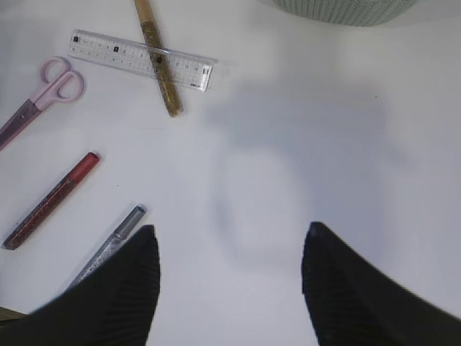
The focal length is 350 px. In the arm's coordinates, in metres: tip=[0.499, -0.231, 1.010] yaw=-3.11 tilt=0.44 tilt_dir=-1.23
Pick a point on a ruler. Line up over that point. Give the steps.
Ruler: at (191, 70)
Spot straight below the gripper: (256, 184)
Offset right in the image ≈ -0.064 m
Offset up in the image ≈ 0.111 m
Image right, in the arm's axes = (cos(yaw), sin(yaw)) = (cos(-3.11), sin(-3.11)) = (-1.000, -0.032)
Image up, in the arm's axes = (-sin(yaw), cos(yaw)) = (0.032, -1.000)
Move = offset right * image right + offset up * image up = -0.064 * (-1.000, -0.032) + 0.111 * (0.032, -1.000) = (0.068, -0.109) m
New position = tip + move = (0.499, -0.231) + (0.068, -0.109) = (0.567, -0.340) m
Distance to move = sqrt(0.068^2 + (-0.109)^2) = 0.128 m
Lined up before the move (within 0.02 m)? 0.128 >= 0.02, so no
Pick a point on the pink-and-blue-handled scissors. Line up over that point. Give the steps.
Pink-and-blue-handled scissors: at (48, 93)
Spot straight below the gripper: (256, 184)
Offset right in the image ≈ -0.215 m
Offset up in the image ≈ 0.093 m
Image right, in the arm's axes = (cos(yaw), sin(yaw)) = (cos(-3.11), sin(-3.11)) = (-1.000, -0.032)
Image up, in the arm's axes = (-sin(yaw), cos(yaw)) = (0.032, -1.000)
Move = offset right * image right + offset up * image up = -0.215 * (-1.000, -0.032) + 0.093 * (0.032, -1.000) = (0.218, -0.086) m
New position = tip + move = (0.499, -0.231) + (0.218, -0.086) = (0.717, -0.317) m
Distance to move = sqrt(0.218^2 + (-0.086)^2) = 0.234 m
Lined up before the move (within 0.02 m)? 0.234 >= 0.02, so no
